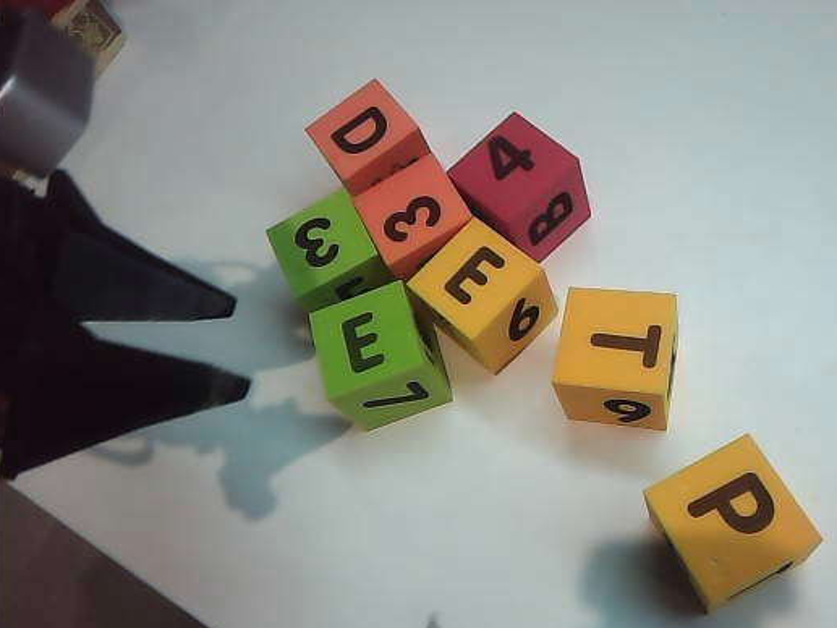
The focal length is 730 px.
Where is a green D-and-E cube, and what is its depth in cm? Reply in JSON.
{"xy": [382, 364], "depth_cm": 35.5}
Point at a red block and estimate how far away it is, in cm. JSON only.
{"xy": [518, 178], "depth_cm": 37.6}
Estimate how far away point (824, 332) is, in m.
0.365
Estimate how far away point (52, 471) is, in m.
0.432
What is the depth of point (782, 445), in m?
0.349
